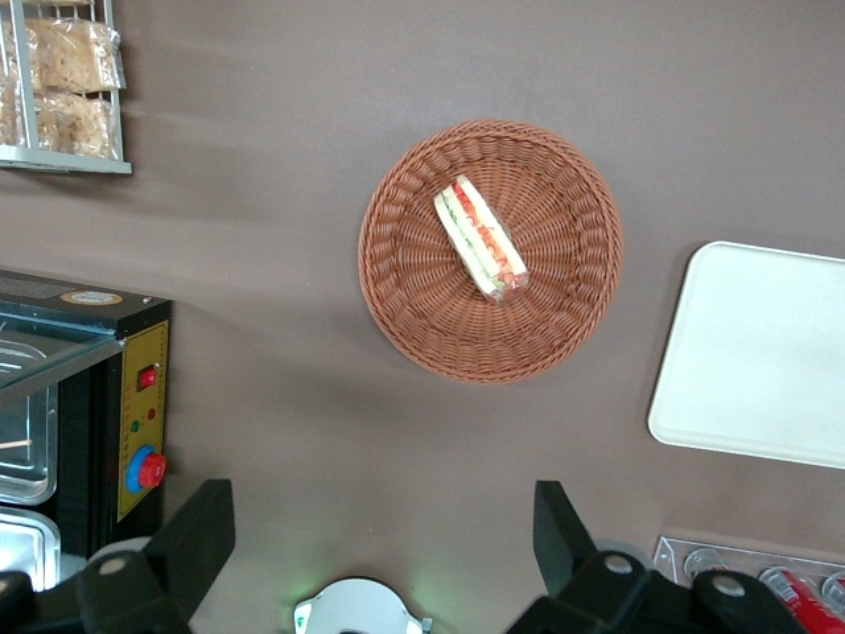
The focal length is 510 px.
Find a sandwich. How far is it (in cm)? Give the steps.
Pixel: (483, 241)
Endpoints: (457, 250), (501, 225)
Span in the image = √((501 - 457)² + (250 - 225)²) = 51 px
Real span ≈ 5.1 cm
Distance = focal length × real span / span in the image = 510 × 5.1 / 51 = 51.0 cm
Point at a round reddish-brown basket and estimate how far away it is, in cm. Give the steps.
Pixel: (395, 278)
Endpoints: (395, 347), (584, 158)
Span in the image = √((584 - 395)² + (347 - 158)²) = 267 px
Real span ≈ 29.3 cm
Distance = focal length × real span / span in the image = 510 × 29.3 / 267 = 56.0 cm
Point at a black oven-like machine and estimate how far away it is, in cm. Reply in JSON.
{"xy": [78, 395], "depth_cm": 54.4}
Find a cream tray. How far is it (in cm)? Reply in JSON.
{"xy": [766, 350], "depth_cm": 64.3}
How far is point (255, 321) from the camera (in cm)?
65.7
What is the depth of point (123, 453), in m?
0.585
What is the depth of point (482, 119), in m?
0.591
